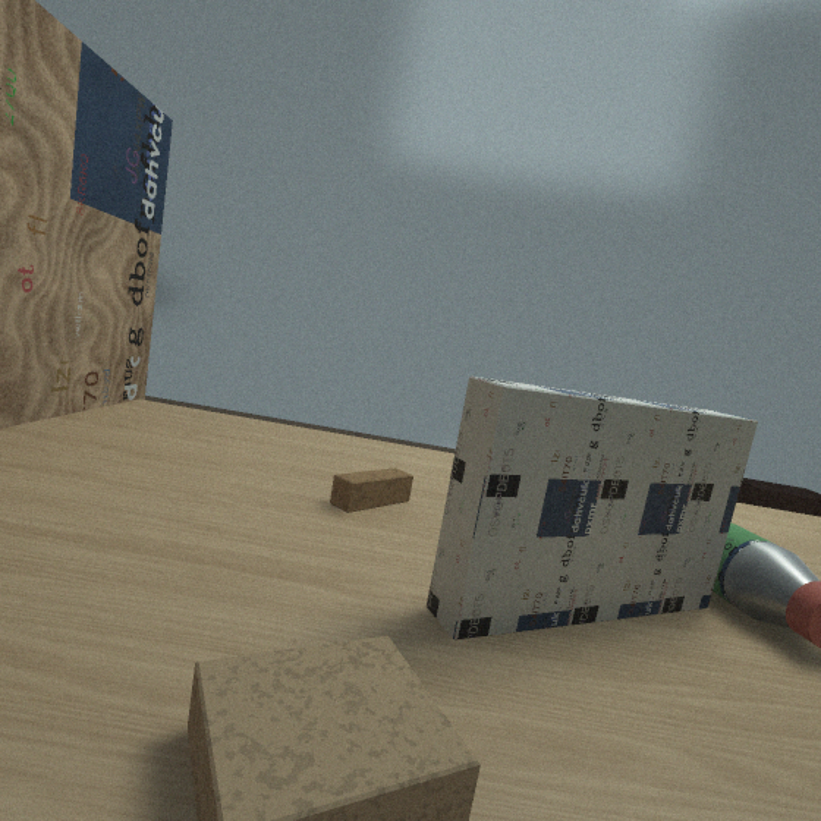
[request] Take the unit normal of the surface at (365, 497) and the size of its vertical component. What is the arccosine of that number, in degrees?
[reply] 90
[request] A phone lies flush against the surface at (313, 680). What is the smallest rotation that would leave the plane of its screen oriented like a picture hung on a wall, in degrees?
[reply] 90
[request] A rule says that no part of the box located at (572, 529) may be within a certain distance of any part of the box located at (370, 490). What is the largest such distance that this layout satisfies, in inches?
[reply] 4.7
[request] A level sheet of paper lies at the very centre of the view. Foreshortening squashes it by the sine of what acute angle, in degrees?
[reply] 8
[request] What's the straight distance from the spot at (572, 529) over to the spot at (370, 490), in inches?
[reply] 6.3
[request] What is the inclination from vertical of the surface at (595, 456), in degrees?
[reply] 0
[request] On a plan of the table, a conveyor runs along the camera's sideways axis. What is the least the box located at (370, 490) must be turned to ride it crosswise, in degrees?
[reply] 41
